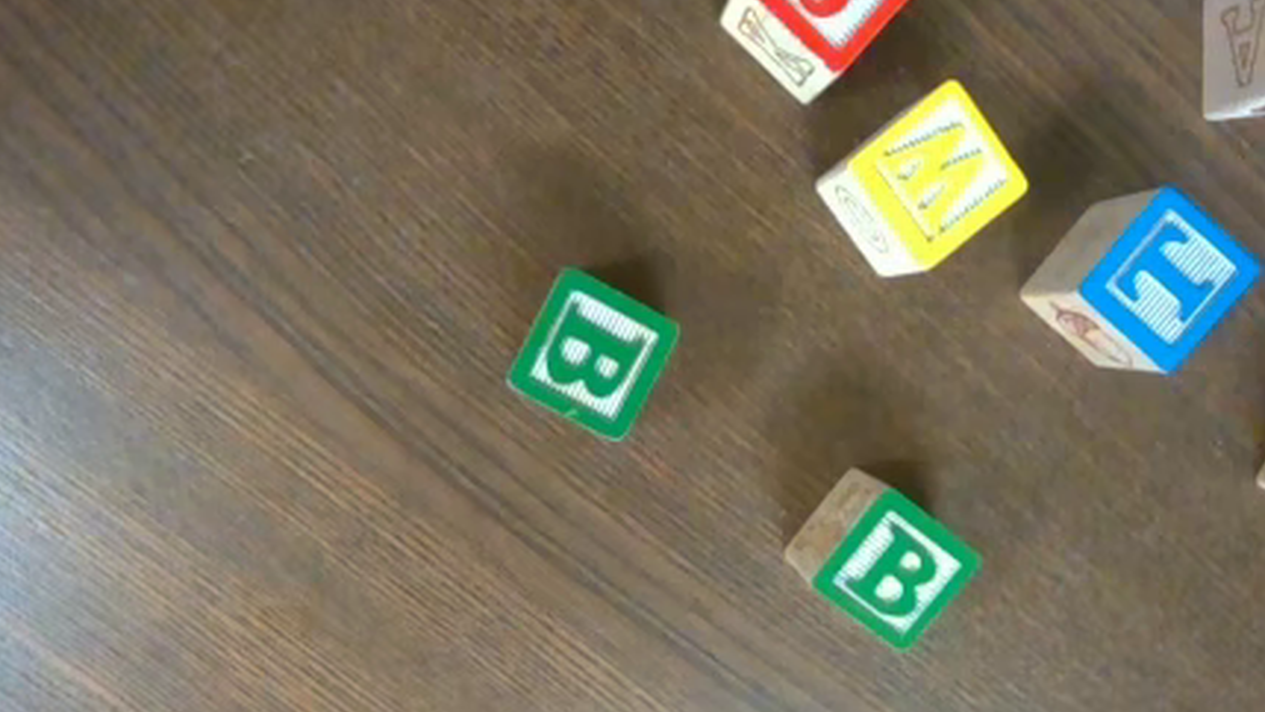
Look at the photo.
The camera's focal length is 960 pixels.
To have a horizontal scan of the image reach the cube seen at [589, 363] only after the block seen at [1145, 275], should it begin at the left or right edge? Right.
From the camera's view, to catch the block seen at [1145, 275] before it topples sideways into the cube seen at [589, 363], put the support on its left or right side? Left.
